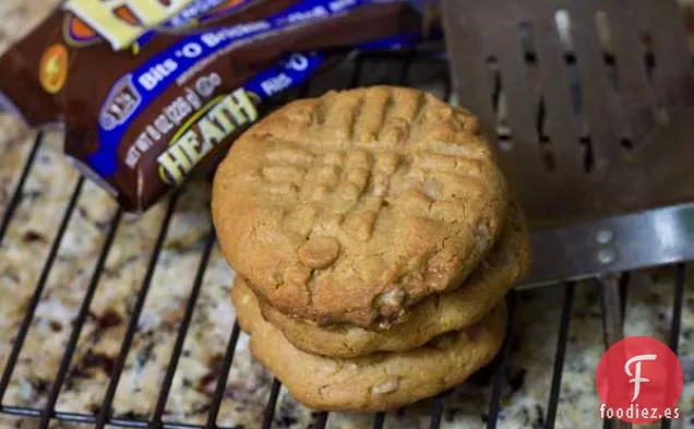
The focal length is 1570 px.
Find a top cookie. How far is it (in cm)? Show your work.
Pixel: (358, 204)
Edges: (216, 228), (502, 180)
Size in the image = √((502 − 216)² + (228 − 180)²) = 290 px
Physical size ≈ 8.0 cm
Depth = focal length × physical size / size in the image = 1570 × 8.0 / 290 = 43.3 cm
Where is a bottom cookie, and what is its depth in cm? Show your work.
Pixel: (369, 370)
Edges: (253, 355), (482, 366)
Size in the image = √((482 − 253)² + (366 − 355)²) = 229 px
Physical size ≈ 6.4 cm
Depth = focal length × physical size / size in the image = 1570 × 6.4 / 229 = 43.9 cm
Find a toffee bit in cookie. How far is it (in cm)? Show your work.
Pixel: (319, 252)
Edges: (299, 259), (338, 246)
Size in the image = √((338 − 299)² + (259 − 246)²) = 41 px
Physical size ≈ 1.1 cm
Depth = focal length × physical size / size in the image = 1570 × 1.1 / 41 = 42.1 cm
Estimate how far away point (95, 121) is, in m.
0.510
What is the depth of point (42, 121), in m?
0.540
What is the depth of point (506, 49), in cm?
51.8
